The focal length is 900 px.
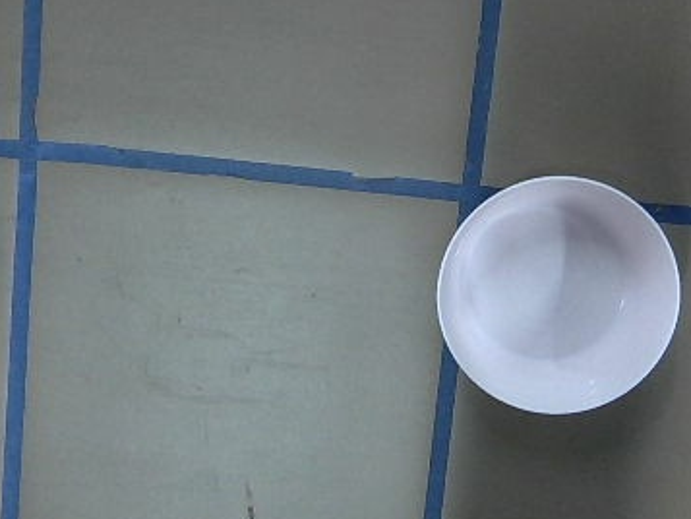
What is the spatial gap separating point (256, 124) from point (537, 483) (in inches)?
9.89

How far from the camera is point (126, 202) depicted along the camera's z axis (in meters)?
0.50

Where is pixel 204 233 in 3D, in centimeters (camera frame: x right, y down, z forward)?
(-7.7, -1.4, 49.5)

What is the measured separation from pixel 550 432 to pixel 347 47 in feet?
0.78

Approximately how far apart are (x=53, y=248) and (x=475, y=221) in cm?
23.2

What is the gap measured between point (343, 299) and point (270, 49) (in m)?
0.14

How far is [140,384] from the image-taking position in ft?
1.67

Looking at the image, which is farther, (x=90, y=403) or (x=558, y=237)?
(x=90, y=403)

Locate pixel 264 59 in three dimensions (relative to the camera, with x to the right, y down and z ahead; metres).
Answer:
(-0.043, -0.106, 0.480)

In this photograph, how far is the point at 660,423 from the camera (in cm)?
48.6

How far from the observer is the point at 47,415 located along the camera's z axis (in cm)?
51.7

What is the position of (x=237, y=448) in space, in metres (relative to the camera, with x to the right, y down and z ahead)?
(-0.061, 0.106, 0.510)

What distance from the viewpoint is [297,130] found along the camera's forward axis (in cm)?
48.3

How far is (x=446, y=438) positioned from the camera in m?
0.50

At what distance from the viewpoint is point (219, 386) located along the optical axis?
50.6 centimetres

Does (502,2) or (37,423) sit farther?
(37,423)

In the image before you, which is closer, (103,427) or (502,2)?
(502,2)

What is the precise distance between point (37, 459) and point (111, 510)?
50 millimetres

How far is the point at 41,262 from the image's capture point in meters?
0.51

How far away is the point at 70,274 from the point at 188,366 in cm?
8.2

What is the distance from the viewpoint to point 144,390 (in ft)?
1.67
